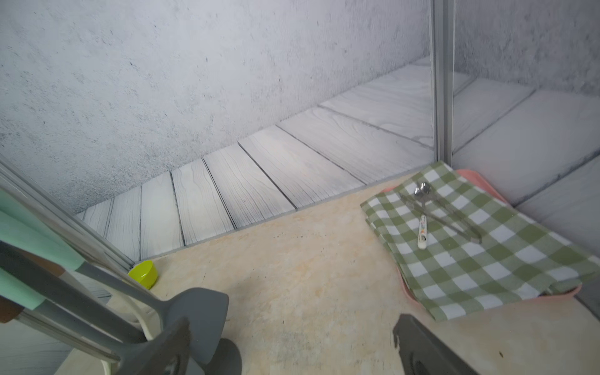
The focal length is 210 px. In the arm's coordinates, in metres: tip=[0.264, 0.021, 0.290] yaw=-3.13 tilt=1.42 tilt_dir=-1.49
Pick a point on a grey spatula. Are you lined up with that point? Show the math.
Grey spatula: at (197, 309)
Spot straight below the gripper: below the image
Error right in the image ≈ -0.221 m
Error up in the image ≈ 0.117 m
Image right, in the arm's axes = (cos(yaw), sin(yaw)) = (cos(-3.13), sin(-3.13)) = (-1.000, -0.012)
Image up, in the arm's axes = (-sin(yaw), cos(yaw)) = (0.012, -1.000)
Move = error right × image right + error up × image up = -0.221 × (-1.000, -0.012) + 0.117 × (0.012, -1.000) = (0.222, -0.114) m
Goal = tip + move = (0.264, 0.021) + (0.222, -0.114) = (0.486, -0.093) m
Length of the move = √(0.222² + (-0.114)²) = 0.250 m
Lined up (within 0.02 m)? 0.250 ≥ 0.02, so no
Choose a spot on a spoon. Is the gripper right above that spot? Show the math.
Spoon: at (422, 214)
Spot straight below the gripper: below the image
Error right in the image ≈ 0.165 m
Error up in the image ≈ 0.287 m
Image right, in the arm's axes = (cos(yaw), sin(yaw)) = (cos(-3.13), sin(-3.13)) = (-1.000, -0.012)
Image up, in the arm's axes = (-sin(yaw), cos(yaw)) = (0.012, -1.000)
Move = error right × image right + error up × image up = 0.165 × (-1.000, -0.012) + 0.287 × (0.012, -1.000) = (-0.162, -0.289) m
Goal = tip + move = (0.264, 0.021) + (-0.162, -0.289) = (0.102, -0.268) m
Length of the move = √((-0.162)² + (-0.289)²) = 0.331 m
Lined up (within 0.02 m)? 0.331 ≥ 0.02, so no
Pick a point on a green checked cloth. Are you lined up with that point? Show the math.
Green checked cloth: at (470, 246)
Spot straight below the gripper: below the image
Error right in the image ≈ 0.201 m
Error up in the image ≈ 0.200 m
Image right, in the arm's axes = (cos(yaw), sin(yaw)) = (cos(-3.13), sin(-3.13)) = (-1.000, -0.012)
Image up, in the arm's axes = (-sin(yaw), cos(yaw)) = (0.012, -1.000)
Move = error right × image right + error up × image up = 0.201 × (-1.000, -0.012) + 0.200 × (0.012, -1.000) = (-0.199, -0.202) m
Goal = tip + move = (0.264, 0.021) + (-0.199, -0.202) = (0.065, -0.181) m
Length of the move = √((-0.199)² + (-0.202)²) = 0.284 m
Lined up (within 0.02 m)? 0.284 ≥ 0.02, so no
